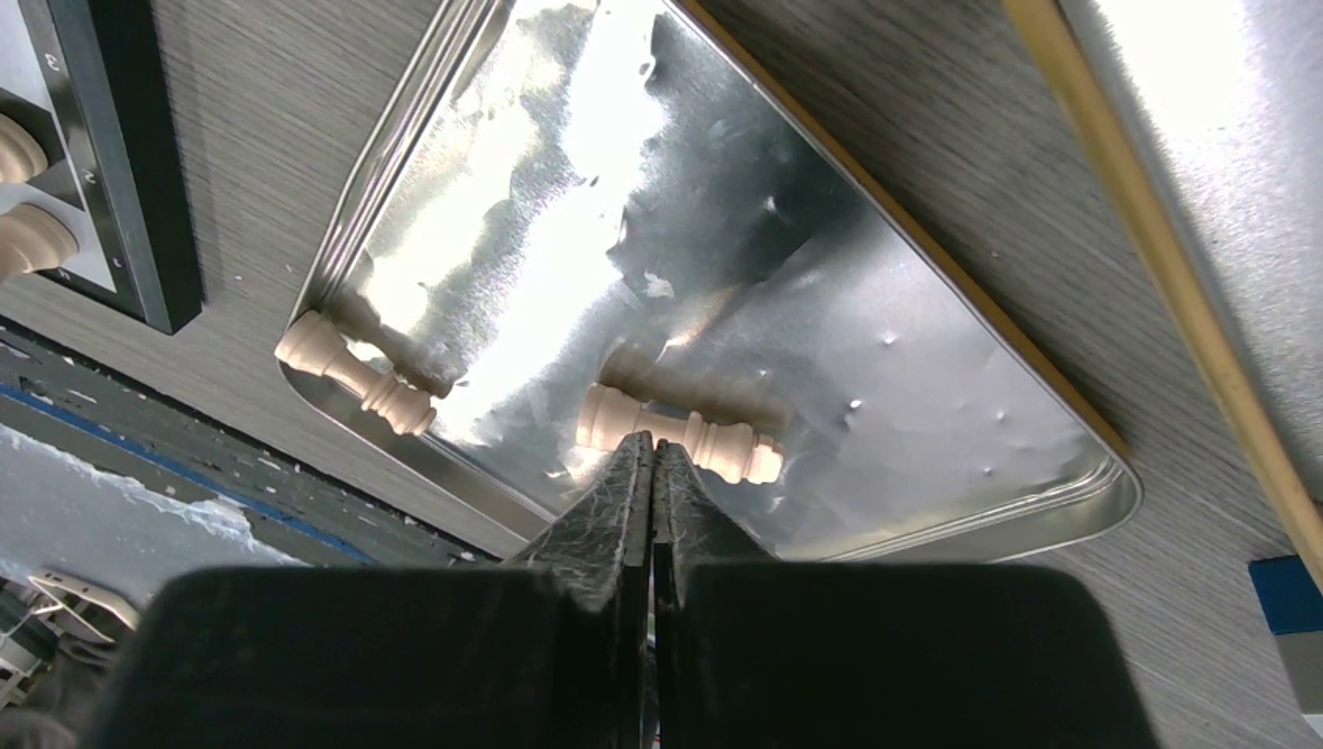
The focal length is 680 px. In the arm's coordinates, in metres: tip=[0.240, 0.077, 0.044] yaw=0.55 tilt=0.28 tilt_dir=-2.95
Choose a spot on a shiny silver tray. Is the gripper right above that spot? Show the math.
Shiny silver tray: pixel (609, 225)
Where the gripper would land: (688, 350)
Offset right in the picture ≈ -0.019 m
Offset up in the picture ≈ 0.035 m
Picture right, in the arm's axes = (cos(yaw), sin(yaw)) = (cos(0.55), sin(0.55)) = (0.853, 0.523)
Picture up, in the arm's axes = (-sin(yaw), cos(yaw)) = (-0.523, 0.853)
Move = offset right × picture right + offset up × picture up = -0.019 × (0.853, 0.523) + 0.035 × (-0.523, 0.853) = (-0.035, 0.020) m
New position = tip + move = (0.240, 0.077) + (-0.035, 0.020) = (0.205, 0.097) m
Length of the move = √((-0.035)² + 0.020²) = 0.040 m
Lined up (within 0.02 m)? 0.040 ≥ 0.02, so no
